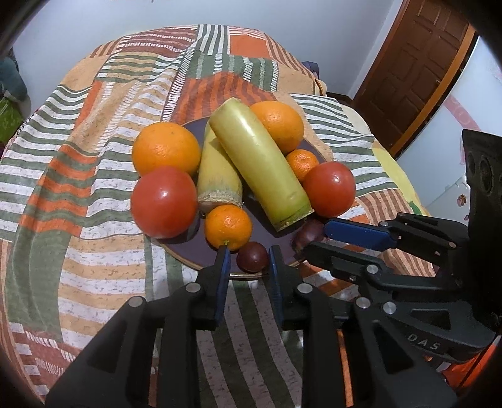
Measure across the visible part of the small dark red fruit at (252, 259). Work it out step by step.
Physical size ≈ 2.2 cm
Edges: (252, 241), (252, 273)
Size in pixels = 273 - 241 = 32 px
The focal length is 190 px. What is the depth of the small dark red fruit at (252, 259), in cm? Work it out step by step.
Distance from the camera = focal length × physical size / size in pixels = 190 × 2.2 / 32 = 13.1 cm
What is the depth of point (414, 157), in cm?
87.4
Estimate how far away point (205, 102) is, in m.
0.250
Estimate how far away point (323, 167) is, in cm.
14.3
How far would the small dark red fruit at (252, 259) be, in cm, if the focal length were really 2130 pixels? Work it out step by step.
Distance from the camera = focal length × physical size / size in pixels = 2130 × 2.2 / 32 = 146.4 cm
